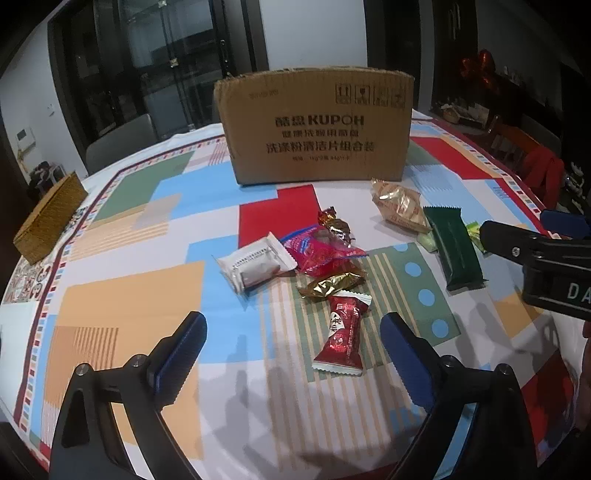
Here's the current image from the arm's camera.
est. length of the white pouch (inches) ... 2.3
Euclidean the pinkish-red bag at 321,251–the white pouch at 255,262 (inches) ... 2.2
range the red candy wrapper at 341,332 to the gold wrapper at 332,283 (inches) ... 1.7
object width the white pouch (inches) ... 1.4
